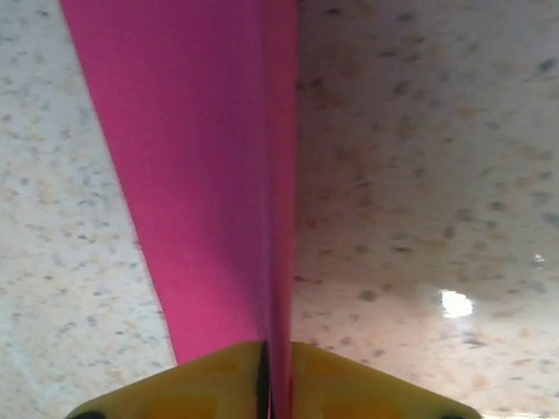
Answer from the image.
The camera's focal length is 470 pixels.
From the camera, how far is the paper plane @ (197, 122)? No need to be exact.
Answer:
11 centimetres
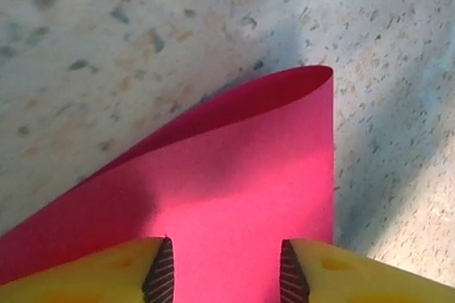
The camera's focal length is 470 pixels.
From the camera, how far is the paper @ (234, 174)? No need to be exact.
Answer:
10 centimetres
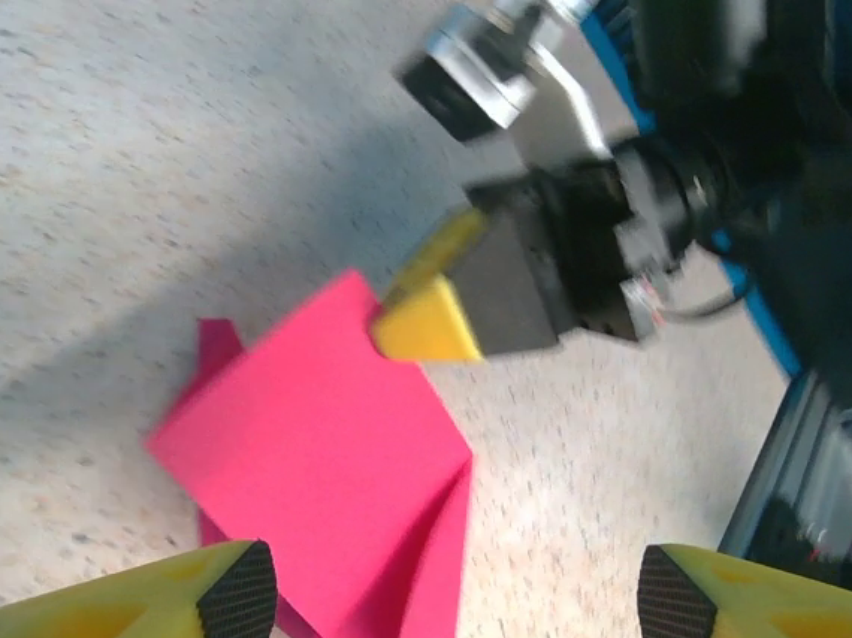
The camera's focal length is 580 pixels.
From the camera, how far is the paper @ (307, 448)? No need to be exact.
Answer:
20 centimetres
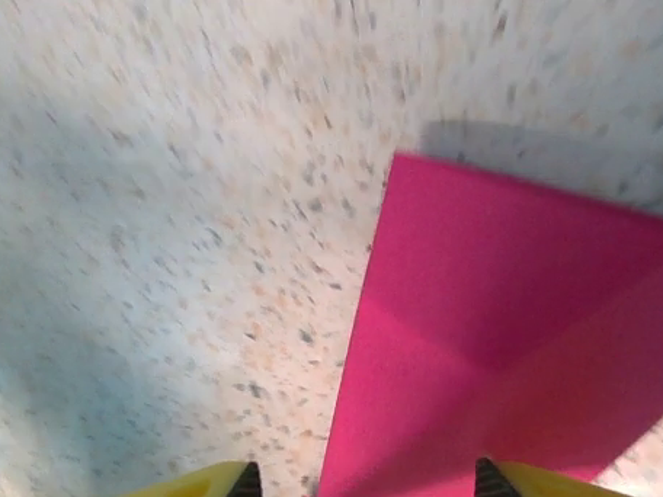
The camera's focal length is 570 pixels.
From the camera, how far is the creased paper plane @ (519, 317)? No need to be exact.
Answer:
12 centimetres
